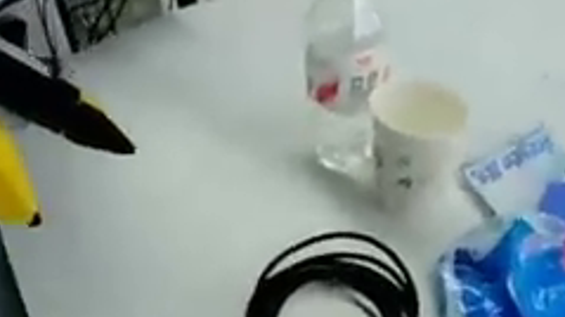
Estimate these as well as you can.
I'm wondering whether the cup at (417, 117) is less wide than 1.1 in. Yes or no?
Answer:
No
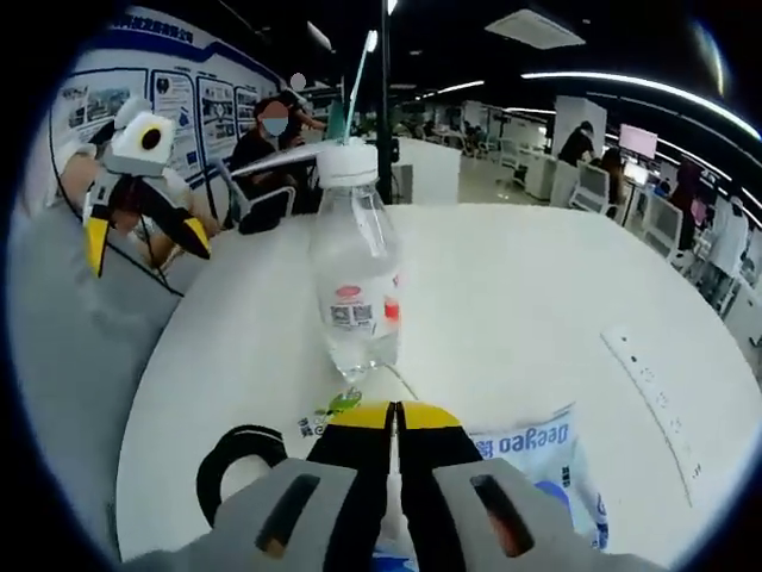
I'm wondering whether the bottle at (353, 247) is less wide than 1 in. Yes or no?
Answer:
No
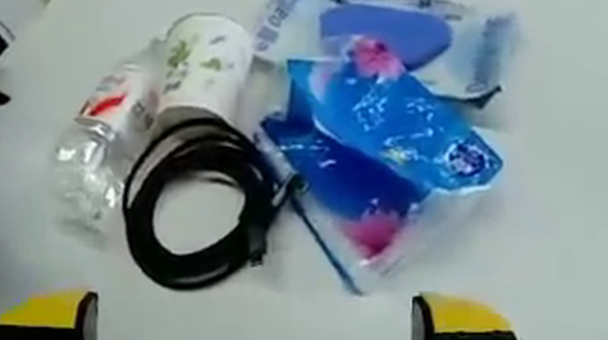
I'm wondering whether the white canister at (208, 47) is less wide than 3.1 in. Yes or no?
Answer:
Yes
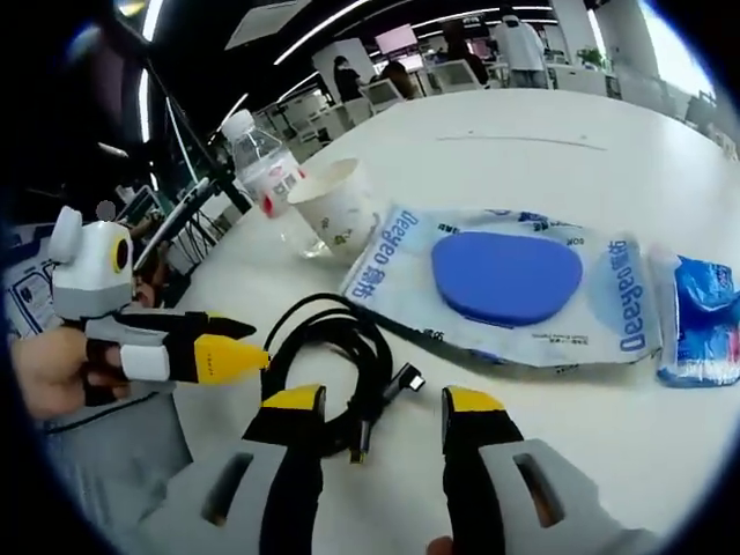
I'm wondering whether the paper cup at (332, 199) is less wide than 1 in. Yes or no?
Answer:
No
